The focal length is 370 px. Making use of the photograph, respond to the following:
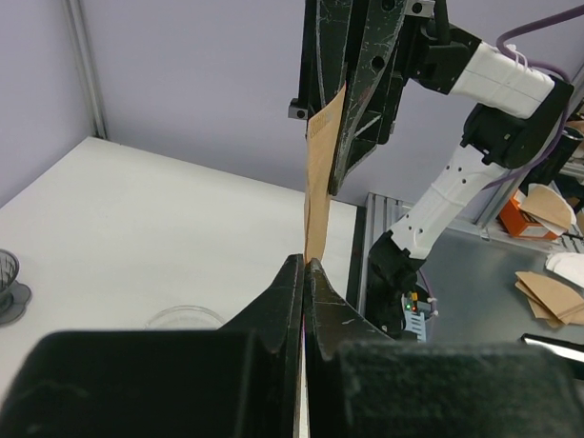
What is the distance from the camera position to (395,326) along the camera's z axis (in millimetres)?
674

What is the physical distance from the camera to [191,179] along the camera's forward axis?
89.8cm

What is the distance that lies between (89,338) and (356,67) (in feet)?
0.713

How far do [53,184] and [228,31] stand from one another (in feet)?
1.634

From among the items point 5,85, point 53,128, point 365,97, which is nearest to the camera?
point 365,97

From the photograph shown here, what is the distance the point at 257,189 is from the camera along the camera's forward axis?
914 millimetres

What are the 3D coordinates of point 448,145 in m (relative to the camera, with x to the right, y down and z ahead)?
(0.357, -0.168, 0.838)

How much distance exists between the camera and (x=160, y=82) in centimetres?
88.0

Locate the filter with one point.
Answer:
(321, 171)

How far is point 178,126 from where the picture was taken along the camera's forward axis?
37.42 inches

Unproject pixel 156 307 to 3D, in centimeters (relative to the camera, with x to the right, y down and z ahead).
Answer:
(-23.2, 15.1, 64.2)

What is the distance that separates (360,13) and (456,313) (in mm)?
664

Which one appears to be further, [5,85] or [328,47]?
[5,85]

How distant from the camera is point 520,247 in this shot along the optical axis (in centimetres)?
90.8

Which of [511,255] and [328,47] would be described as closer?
[328,47]

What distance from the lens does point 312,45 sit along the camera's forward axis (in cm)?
24.1

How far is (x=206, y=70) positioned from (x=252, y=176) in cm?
28.8

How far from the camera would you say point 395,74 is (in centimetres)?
24.5
